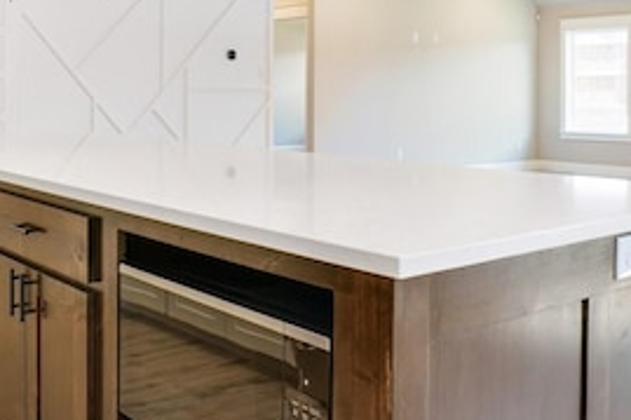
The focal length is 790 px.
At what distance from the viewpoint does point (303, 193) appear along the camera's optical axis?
1685 millimetres

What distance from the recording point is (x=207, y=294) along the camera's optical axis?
1.46m

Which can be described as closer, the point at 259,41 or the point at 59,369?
the point at 59,369

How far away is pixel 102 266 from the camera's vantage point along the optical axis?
1.71 m

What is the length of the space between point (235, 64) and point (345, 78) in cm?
192

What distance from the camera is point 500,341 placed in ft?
4.40

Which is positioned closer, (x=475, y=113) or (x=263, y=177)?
(x=263, y=177)

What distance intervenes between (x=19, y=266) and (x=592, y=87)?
438 inches

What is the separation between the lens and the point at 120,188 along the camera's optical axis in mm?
1658

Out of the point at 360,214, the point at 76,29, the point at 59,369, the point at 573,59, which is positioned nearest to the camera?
the point at 360,214

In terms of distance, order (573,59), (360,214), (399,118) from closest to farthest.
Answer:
(360,214)
(399,118)
(573,59)

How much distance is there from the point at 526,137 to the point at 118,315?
11160mm

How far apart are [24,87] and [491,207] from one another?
5.39m

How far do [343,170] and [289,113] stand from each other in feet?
33.4

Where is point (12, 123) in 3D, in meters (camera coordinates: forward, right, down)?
(6.09, -2.45, -0.69)

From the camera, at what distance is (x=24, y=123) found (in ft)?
20.3

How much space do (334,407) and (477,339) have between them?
0.79 feet

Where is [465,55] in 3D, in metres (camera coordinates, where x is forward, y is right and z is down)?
(10.97, 1.93, -2.08)

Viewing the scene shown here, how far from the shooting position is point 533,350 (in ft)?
4.63

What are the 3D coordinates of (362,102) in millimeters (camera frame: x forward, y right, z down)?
(9642, 526, -1296)

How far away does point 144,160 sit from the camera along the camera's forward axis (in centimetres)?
233

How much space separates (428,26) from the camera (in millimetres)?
10339

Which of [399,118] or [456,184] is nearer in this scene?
[456,184]
